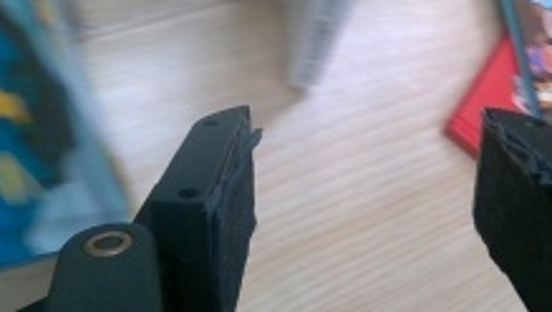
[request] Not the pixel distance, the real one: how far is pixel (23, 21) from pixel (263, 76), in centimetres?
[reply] Best guess: 10.9 cm.
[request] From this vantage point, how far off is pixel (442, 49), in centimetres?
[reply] It's roughly 30.1 cm from the lens.
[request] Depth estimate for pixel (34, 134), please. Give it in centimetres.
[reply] Roughly 18.1 cm from the viewpoint.
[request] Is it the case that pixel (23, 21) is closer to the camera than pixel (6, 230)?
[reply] No
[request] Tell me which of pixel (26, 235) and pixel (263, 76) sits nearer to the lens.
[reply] Pretty sure it's pixel (26, 235).
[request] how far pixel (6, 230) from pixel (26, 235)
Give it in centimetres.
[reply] Roughly 0.8 cm.
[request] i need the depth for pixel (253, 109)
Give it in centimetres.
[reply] 26.8 cm.
